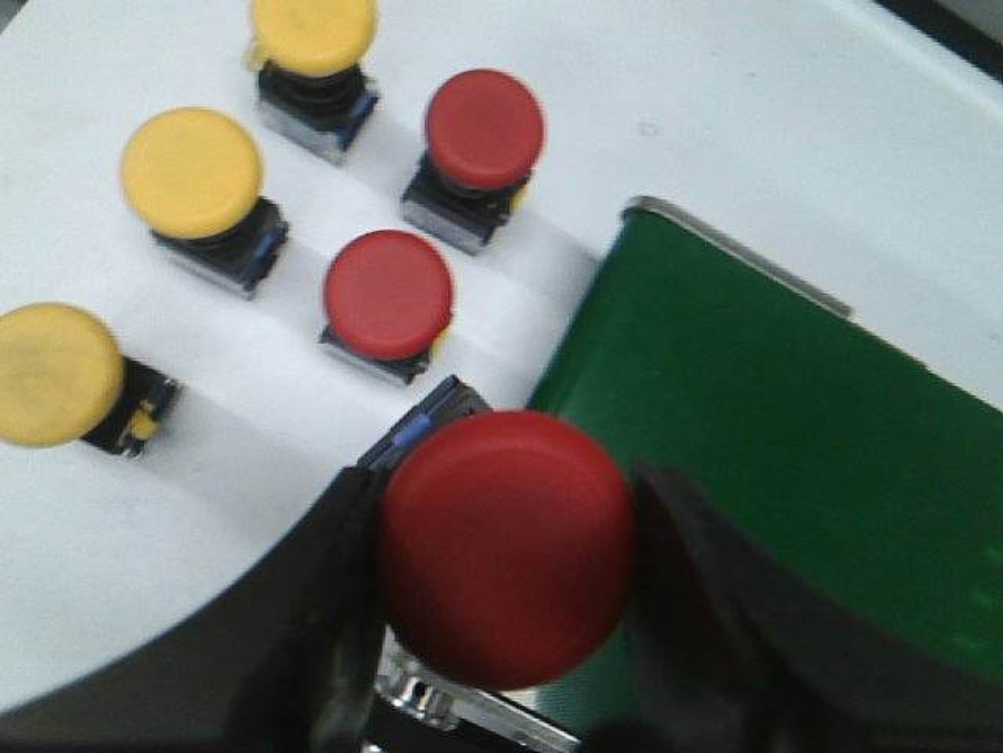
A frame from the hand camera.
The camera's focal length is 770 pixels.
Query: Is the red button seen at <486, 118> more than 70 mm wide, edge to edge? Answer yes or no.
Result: No.
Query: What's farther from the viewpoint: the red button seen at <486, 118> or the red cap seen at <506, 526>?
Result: The red button.
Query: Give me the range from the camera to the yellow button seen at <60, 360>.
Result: 205 mm.
